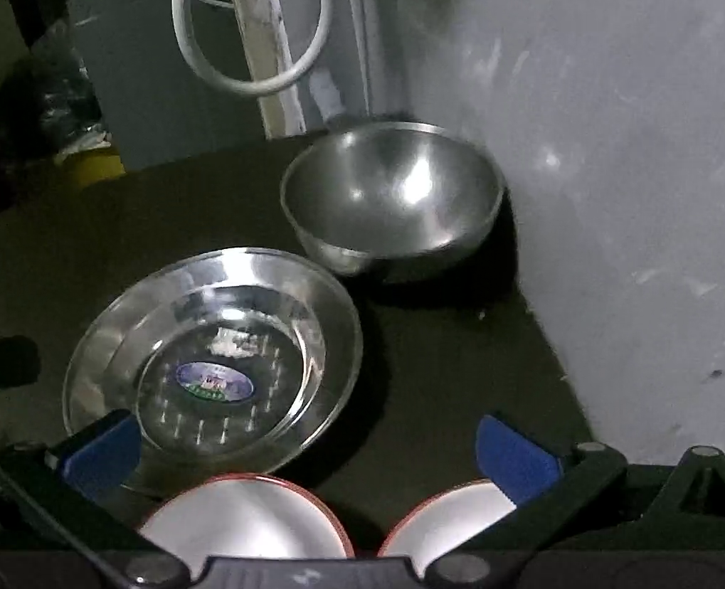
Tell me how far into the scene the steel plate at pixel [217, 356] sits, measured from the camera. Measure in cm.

28.3 centimetres.

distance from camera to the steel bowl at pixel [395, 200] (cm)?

32.5 centimetres.

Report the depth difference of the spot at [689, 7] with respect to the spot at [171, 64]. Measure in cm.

-85.6 centimetres.

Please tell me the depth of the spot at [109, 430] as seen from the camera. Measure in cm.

10.5 centimetres.

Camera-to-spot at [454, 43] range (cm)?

30.7 centimetres.

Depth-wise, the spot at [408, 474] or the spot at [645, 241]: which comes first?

The spot at [645, 241].

